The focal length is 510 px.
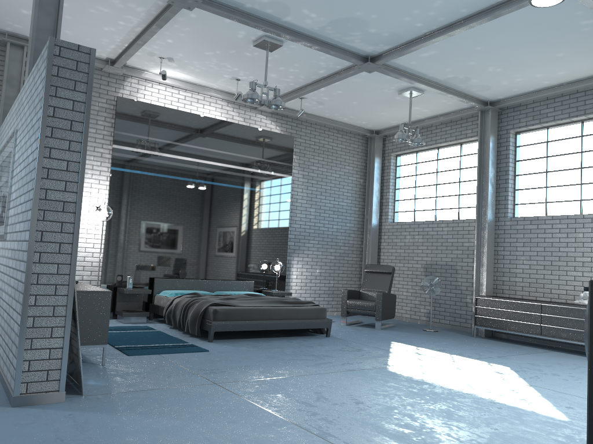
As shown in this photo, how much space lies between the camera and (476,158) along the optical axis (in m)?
9.50

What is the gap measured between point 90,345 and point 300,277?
5.86 metres

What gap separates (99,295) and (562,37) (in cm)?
610

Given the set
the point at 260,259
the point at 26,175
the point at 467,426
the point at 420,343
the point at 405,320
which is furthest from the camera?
the point at 405,320

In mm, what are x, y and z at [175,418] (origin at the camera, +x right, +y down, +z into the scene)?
(-781, 1266, 3308)

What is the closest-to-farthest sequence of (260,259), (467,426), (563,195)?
(467,426)
(563,195)
(260,259)

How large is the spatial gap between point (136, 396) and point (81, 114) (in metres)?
2.08

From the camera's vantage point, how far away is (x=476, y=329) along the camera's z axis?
27.3 feet

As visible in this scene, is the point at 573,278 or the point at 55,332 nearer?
the point at 55,332

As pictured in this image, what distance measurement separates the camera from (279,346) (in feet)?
20.8

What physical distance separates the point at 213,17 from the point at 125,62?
204 centimetres

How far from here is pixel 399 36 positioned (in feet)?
21.5

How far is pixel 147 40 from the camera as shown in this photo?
22.5 ft

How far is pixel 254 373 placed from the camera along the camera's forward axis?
4.74 meters

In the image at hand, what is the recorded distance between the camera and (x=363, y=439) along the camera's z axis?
3109 millimetres

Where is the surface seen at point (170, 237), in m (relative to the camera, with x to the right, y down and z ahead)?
(-2.09, 0.25, 8.52)

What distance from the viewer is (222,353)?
566 centimetres

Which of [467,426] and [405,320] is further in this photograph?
[405,320]

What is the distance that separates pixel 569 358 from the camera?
672cm

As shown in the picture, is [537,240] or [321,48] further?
[537,240]

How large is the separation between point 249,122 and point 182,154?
1572 millimetres

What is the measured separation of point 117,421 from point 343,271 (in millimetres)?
7928

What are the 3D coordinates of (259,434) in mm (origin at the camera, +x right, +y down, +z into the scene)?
(-225, 1282, 3094)
